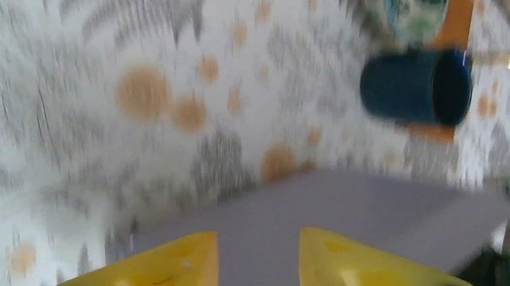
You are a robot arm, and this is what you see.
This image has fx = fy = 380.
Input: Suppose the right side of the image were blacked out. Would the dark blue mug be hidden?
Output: yes
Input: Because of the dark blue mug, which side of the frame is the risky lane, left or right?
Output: right
